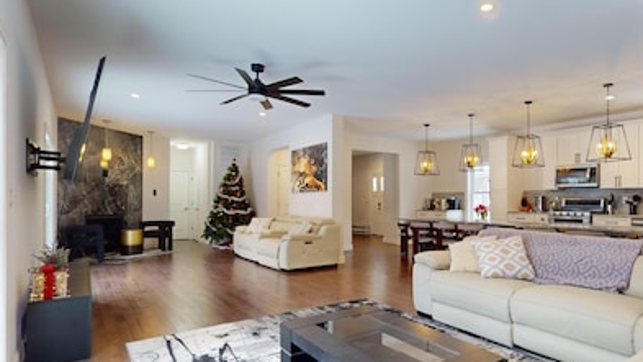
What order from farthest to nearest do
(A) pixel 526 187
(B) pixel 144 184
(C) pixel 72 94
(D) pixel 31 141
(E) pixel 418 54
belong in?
(B) pixel 144 184, (A) pixel 526 187, (C) pixel 72 94, (E) pixel 418 54, (D) pixel 31 141

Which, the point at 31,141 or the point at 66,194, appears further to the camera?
the point at 66,194

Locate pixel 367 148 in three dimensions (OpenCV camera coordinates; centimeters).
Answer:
(115, -76, 936)

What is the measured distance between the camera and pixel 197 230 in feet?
35.7

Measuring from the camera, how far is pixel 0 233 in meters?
2.41

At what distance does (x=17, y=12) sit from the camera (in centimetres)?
296

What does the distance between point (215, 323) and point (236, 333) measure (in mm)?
390

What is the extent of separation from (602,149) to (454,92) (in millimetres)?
2103

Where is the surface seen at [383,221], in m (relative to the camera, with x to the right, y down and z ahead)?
(1.72, 1.09, 10.44)

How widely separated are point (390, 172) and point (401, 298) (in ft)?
20.2

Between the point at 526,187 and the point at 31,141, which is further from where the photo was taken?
the point at 526,187

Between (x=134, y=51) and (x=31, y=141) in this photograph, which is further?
(x=134, y=51)

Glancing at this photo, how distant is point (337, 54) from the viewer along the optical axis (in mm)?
4375

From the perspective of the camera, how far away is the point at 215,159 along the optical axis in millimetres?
10743

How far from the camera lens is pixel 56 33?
4106mm

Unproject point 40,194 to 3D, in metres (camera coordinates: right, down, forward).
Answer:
(-2.73, 0.14, 4.40)

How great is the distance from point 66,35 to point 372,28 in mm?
2844

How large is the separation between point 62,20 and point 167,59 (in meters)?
1.02

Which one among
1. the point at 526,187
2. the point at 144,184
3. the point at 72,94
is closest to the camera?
the point at 72,94

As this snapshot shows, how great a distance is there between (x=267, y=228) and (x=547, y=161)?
562 centimetres

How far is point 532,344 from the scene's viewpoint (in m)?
2.60

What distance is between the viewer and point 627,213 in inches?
256

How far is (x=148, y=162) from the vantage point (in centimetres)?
961
